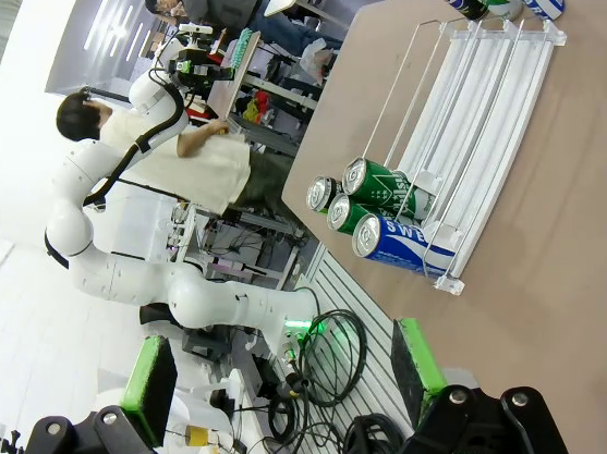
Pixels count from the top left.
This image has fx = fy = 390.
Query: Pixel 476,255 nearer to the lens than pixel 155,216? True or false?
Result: True.
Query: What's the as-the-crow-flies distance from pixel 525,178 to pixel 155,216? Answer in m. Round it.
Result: 2.98 m.
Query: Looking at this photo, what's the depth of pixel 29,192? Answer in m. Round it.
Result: 3.34 m.
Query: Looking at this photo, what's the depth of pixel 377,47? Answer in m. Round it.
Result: 0.84 m.
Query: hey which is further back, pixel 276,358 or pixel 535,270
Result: Pixel 276,358.
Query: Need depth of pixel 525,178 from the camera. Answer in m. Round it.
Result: 0.43 m.
